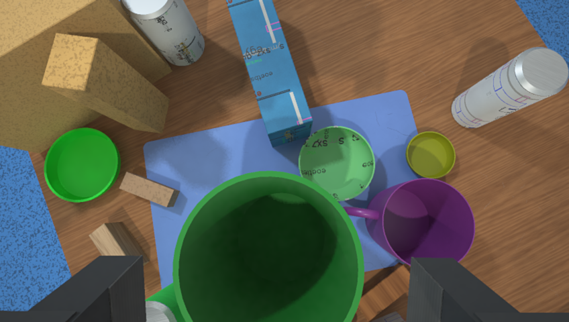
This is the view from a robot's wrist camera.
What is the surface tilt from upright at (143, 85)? 0°
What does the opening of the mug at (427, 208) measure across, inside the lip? 9.3 cm
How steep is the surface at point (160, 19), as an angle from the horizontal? 89°
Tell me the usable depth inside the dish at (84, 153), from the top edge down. 1.5 cm
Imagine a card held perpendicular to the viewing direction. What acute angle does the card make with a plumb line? 81°
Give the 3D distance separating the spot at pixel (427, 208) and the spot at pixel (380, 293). 12.8 cm
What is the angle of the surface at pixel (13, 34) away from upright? 90°
